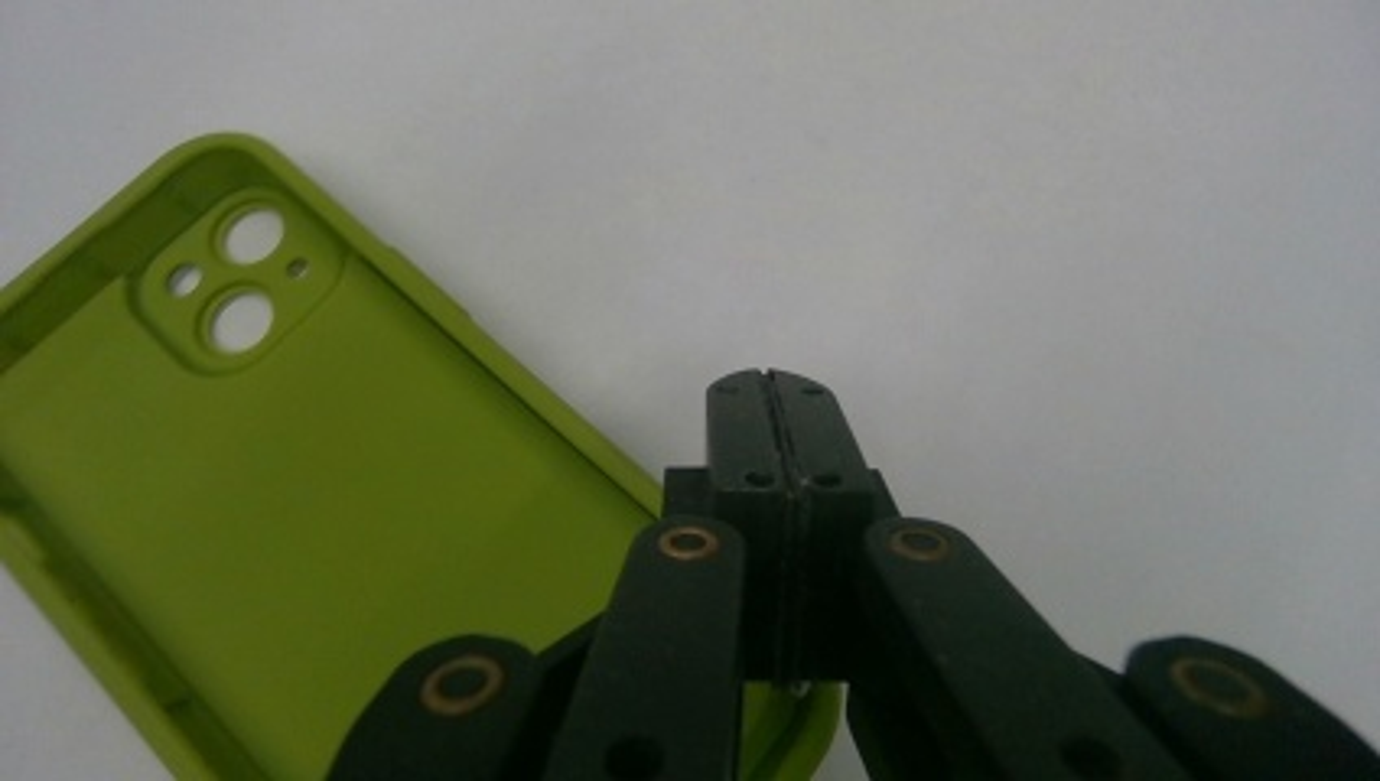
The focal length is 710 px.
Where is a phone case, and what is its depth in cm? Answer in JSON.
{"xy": [307, 496], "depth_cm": 12.1}
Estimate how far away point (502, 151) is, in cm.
14.1
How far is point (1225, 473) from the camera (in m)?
0.115
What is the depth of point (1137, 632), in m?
0.109
